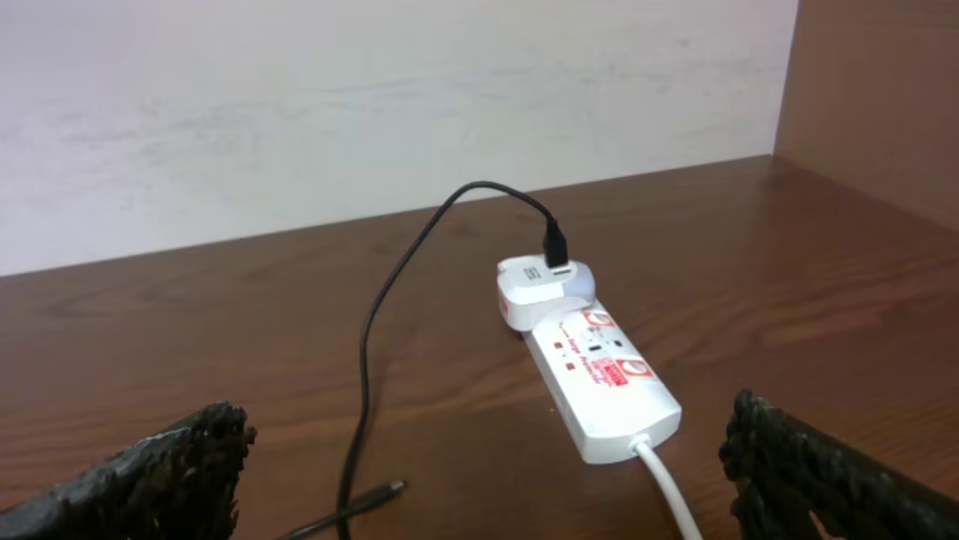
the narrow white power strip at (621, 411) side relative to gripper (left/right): Right
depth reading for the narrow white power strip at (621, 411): 28.0 centimetres
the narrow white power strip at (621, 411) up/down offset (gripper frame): Down: 12.1 centimetres
